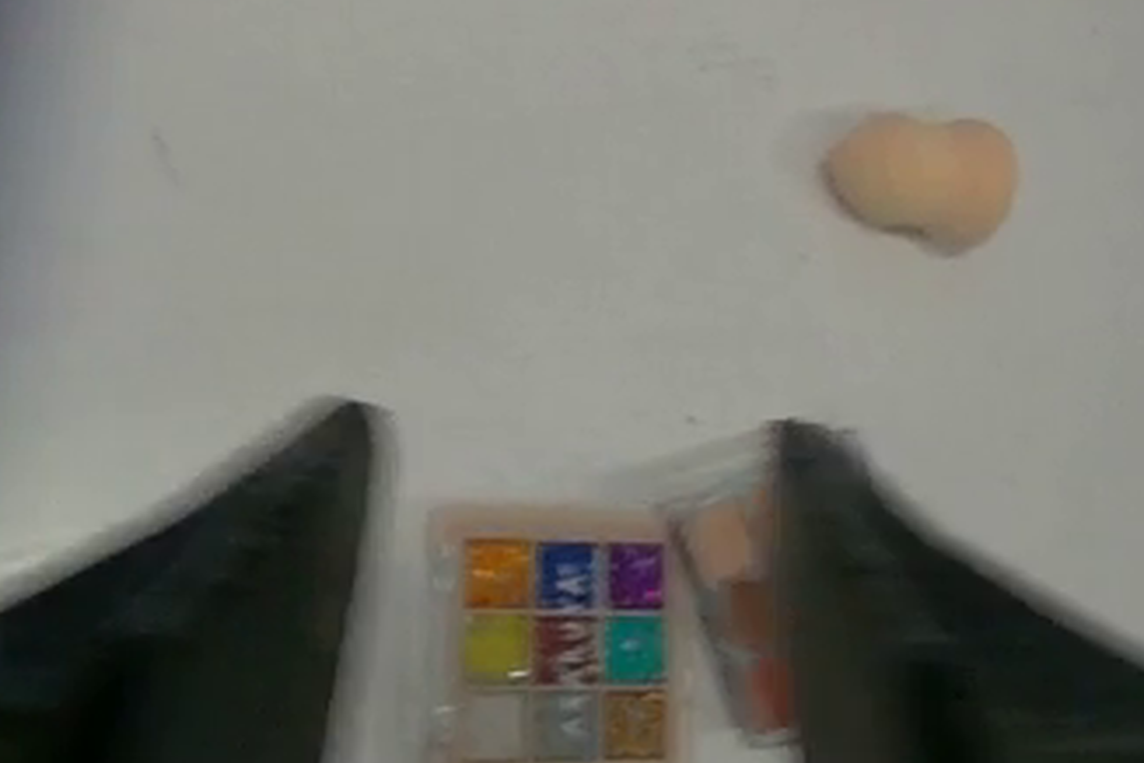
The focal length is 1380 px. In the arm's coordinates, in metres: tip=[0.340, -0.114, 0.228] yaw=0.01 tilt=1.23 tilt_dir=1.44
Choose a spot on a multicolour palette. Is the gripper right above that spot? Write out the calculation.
Multicolour palette: at (561, 698)
Going straight down, the gripper lands at: (276, 613)
Offset right in the picture ~ 0.075 m
Offset up in the picture ~ -0.018 m
Picture right, in the arm's axes = (cos(yaw), sin(yaw)) = (cos(0.01), sin(0.01)) = (1.000, 0.010)
Picture up, in the arm's axes = (-sin(yaw), cos(yaw)) = (-0.010, 1.000)
Move = offset right * picture right + offset up * picture up = 0.075 * (1.000, 0.010) + (-0.018) * (-0.010, 1.000) = (0.075, -0.017) m
Goal = tip + move = (0.340, -0.114) + (0.075, -0.017) = (0.415, -0.131) m
Distance to move = sqrt(0.075**2 + (-0.017)**2) = 0.077 m
Lined up (within 0.02 m)? 0.077 >= 0.02, so no
